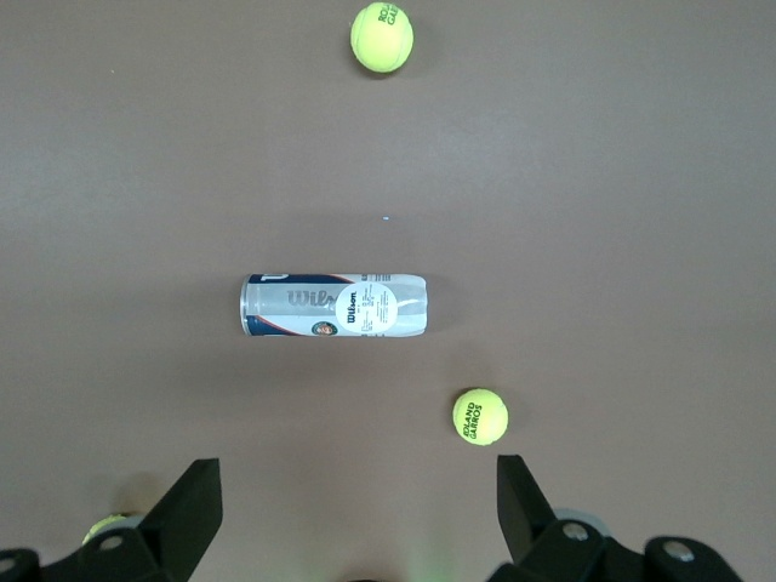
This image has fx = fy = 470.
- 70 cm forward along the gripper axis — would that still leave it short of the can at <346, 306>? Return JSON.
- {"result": false}
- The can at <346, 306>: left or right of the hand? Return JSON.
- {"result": "left"}
